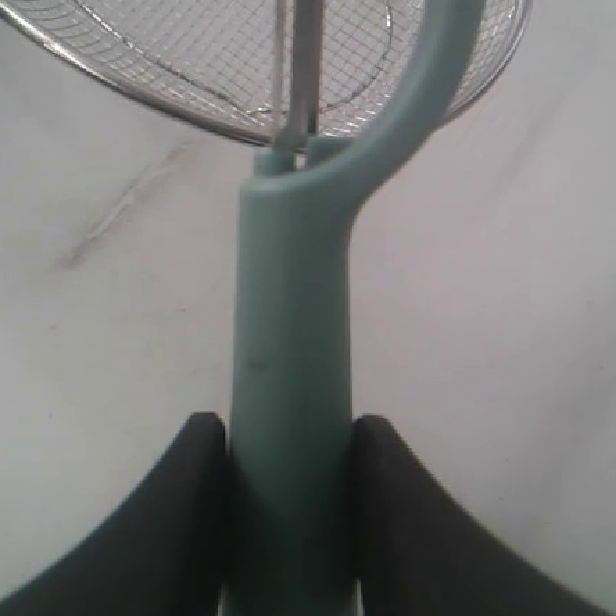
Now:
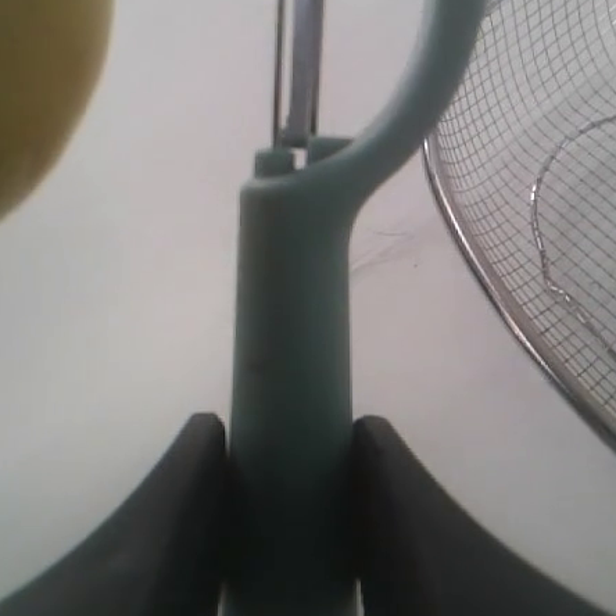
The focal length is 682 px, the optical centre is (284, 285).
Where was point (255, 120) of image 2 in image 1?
out of view
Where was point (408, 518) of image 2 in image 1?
on the gripper
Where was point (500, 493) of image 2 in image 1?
[2, 122]
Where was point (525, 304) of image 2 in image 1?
out of view
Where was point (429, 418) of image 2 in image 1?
out of view
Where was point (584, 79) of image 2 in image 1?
out of view
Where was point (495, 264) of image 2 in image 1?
out of view
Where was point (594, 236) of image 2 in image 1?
out of view
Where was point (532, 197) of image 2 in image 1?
out of view
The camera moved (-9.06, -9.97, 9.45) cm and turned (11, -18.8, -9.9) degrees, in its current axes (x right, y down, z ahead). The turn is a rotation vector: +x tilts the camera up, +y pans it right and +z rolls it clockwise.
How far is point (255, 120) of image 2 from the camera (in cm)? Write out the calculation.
In image 1: out of view, so can't triangulate
Estimated depth ≈ 34.6 cm
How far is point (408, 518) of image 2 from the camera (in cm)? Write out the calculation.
In image 1: it moves with the camera, so can't triangulate
Estimated depth ≈ 8.3 cm
